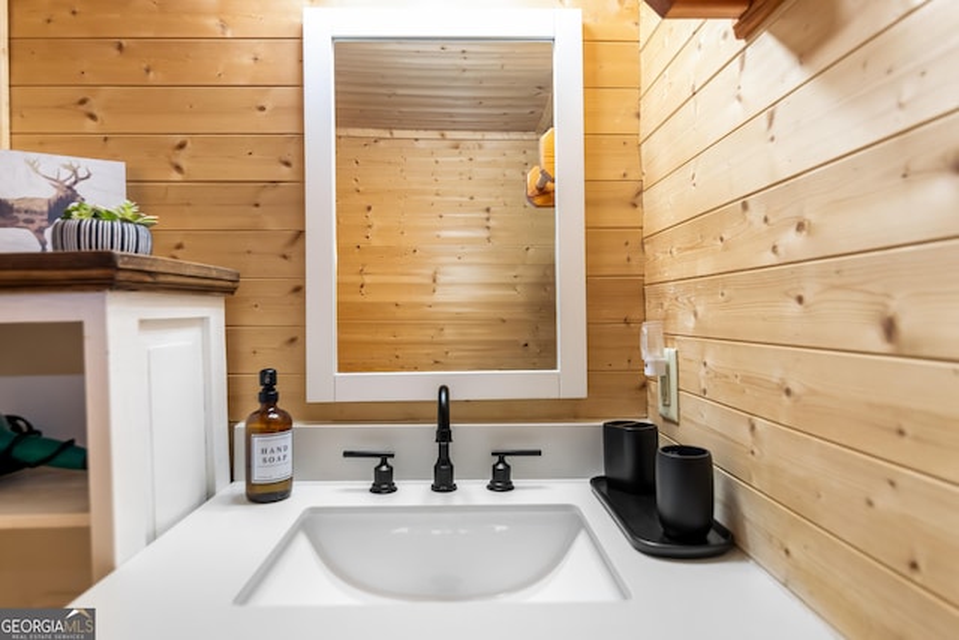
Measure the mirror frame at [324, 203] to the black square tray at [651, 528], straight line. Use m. ~0.716 metres
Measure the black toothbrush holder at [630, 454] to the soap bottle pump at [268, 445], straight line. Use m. ~0.543 metres
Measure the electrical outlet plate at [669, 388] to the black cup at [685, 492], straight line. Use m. ~0.246 metres
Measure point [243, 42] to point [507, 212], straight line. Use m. ~0.533 metres
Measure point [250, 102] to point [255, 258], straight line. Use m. ~0.265 metres
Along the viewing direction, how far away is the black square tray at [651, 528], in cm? ~84.9 centimetres
